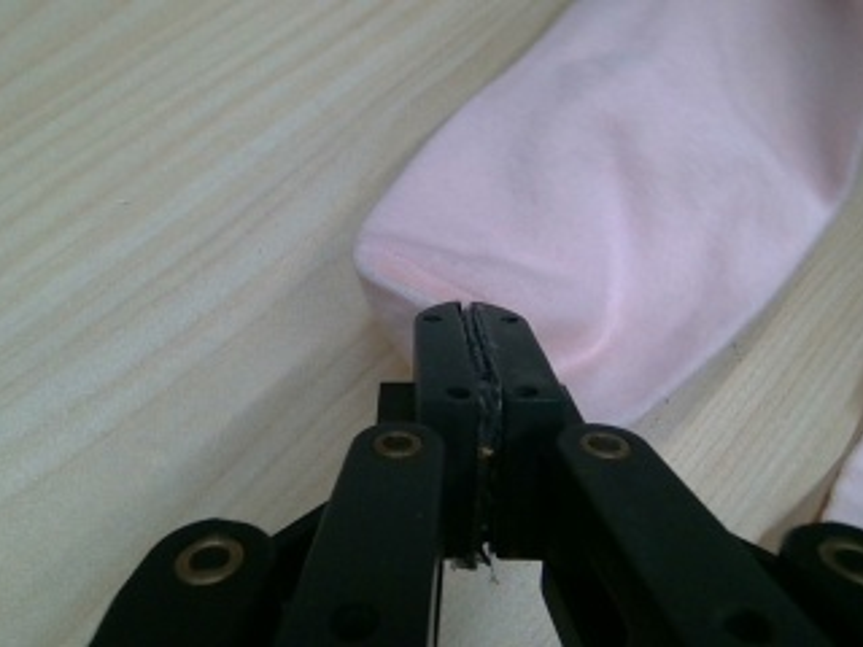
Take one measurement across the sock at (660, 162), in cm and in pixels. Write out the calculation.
Actual size ≈ 9.6 cm
Endpoints: (540, 42), (780, 282)
Apparent size = sqrt((780 - 540)^2 + (282 - 42)^2) = 339 px
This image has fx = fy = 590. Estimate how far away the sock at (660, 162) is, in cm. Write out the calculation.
Distance = focal length * actual size / apparent size = 590 * 9.6 / 339 = 16.7 cm
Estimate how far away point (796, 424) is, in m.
0.147
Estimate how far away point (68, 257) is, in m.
0.135
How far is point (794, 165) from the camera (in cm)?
17.3
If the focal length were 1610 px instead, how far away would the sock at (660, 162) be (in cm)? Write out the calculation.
Distance = focal length * actual size / apparent size = 1610 * 9.6 / 339 = 45.6 cm
